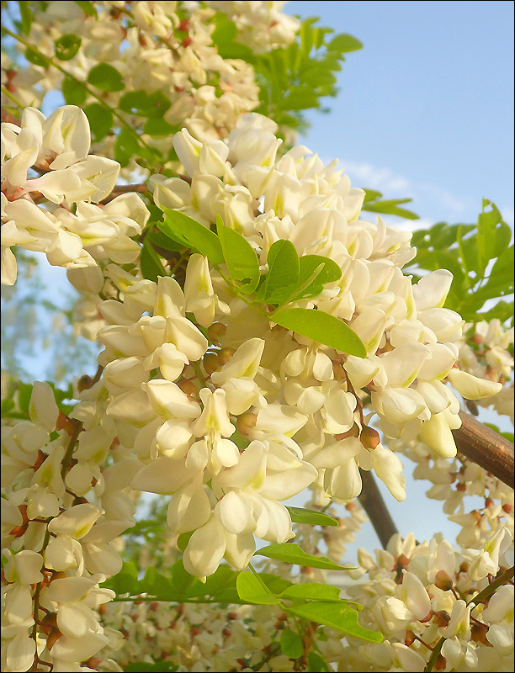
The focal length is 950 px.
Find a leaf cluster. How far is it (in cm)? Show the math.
Position in the image: (258, 285)
Endpoints: (159, 223), (364, 347)
Size in the image = sqrt((364 - 159)^2 + (347 - 223)^2) = 240 px
Physical size ≈ 6.4 cm
Depth = focal length * physical size / size in the image = 950 * 6.4 / 240 = 25.3 cm
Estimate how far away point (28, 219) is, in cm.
25.3
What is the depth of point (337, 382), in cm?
26.5
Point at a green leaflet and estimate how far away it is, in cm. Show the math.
Position in the image: (298, 556)
Endpoints: (257, 549), (347, 569)
Size in the image = sqrt((347 - 257)^2 + (569 - 549)^2) = 92 px
Physical size ≈ 2.6 cm
Depth = focal length * physical size / size in the image = 950 * 2.6 / 92 = 26.8 cm
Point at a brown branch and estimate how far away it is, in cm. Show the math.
Position in the image: (376, 508)
Endpoints: (361, 469), (385, 548)
Size in the image = sqrt((385 - 361)^2 + (548 - 469)^2) = 83 px
Physical size ≈ 3.9 cm
Depth = focal length * physical size / size in the image = 950 * 3.9 / 83 = 44.6 cm
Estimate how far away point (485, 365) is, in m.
0.45
